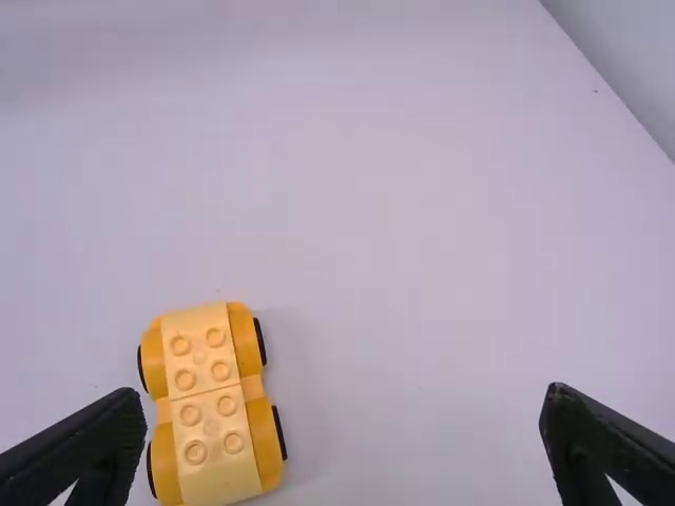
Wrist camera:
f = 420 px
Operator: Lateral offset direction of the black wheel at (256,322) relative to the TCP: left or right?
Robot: Easy: left.
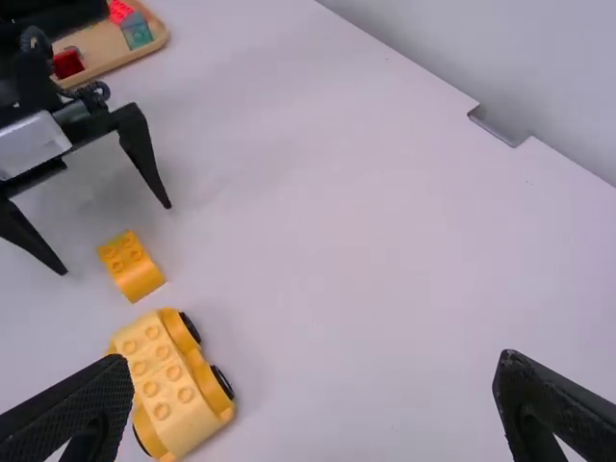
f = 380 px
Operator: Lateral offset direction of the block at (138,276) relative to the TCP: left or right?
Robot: Easy: left.
